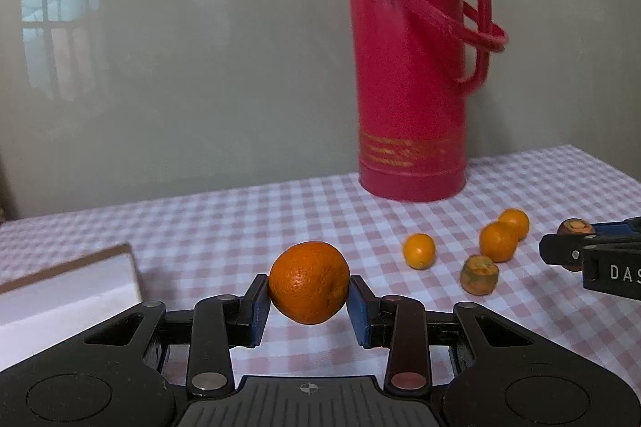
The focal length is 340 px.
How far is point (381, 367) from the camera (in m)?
0.206
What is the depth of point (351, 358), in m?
0.218
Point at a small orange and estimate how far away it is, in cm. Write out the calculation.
Location: (419, 247)
Edges: (419, 233), (419, 269)
Apparent span = 269 − 233 = 36 px
Actual span ≈ 3.2 cm
Distance = focal length × actual span / apparent span = 340 × 3.2 / 36 = 30.2 cm
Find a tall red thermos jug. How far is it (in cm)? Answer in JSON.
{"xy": [409, 9], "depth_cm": 31.1}
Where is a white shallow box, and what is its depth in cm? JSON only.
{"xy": [106, 288], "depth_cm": 28.7}
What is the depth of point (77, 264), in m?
0.271
